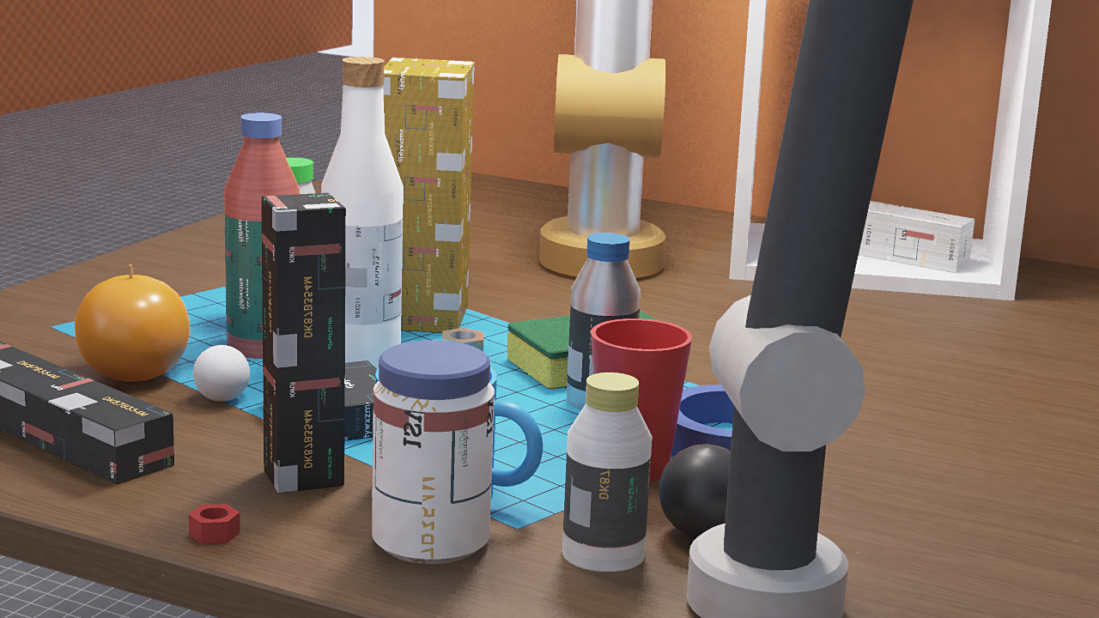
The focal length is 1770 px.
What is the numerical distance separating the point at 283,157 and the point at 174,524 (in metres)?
0.359

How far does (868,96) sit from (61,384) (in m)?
0.584

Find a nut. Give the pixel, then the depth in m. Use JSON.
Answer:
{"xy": [214, 524], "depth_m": 1.028}

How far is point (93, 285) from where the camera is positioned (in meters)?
1.504

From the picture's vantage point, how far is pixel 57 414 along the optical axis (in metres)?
1.134

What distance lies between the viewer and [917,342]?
144.4 cm

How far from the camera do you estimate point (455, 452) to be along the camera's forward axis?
3.259ft

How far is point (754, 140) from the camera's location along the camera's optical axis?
1.560 metres

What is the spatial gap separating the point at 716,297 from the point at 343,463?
0.522 meters

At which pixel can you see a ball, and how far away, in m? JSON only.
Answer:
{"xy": [695, 488], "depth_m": 1.036}

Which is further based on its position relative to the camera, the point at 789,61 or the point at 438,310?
the point at 789,61

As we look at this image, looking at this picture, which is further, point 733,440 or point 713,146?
point 713,146

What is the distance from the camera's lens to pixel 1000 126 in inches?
64.95

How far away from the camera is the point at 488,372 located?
3.295 feet

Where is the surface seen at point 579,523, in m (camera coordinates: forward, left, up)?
(1.014, -0.017, -0.123)

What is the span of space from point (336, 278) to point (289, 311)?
3.4 cm

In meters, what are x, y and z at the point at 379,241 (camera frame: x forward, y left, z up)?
(1.288, 0.124, 0.049)

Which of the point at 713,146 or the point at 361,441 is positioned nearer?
the point at 361,441

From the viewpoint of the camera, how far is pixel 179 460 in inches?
45.21
